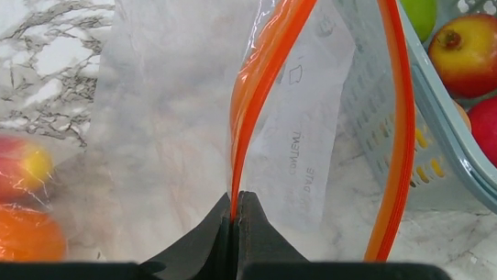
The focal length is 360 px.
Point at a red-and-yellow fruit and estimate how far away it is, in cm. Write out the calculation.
Pixel: (473, 51)
Endpoints: (457, 18), (495, 88)
Size in the image = √((495 - 457)² + (88 - 18)²) = 80 px
Real size ≈ 7.2 cm
Depth = focal length × real size / size in the image = 360 × 7.2 / 80 = 32.4 cm
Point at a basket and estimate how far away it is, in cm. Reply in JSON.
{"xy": [467, 175], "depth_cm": 18.6}
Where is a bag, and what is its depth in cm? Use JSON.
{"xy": [188, 68], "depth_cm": 36.7}
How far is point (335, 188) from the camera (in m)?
0.348
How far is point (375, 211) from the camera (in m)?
0.344
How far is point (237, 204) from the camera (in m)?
0.126
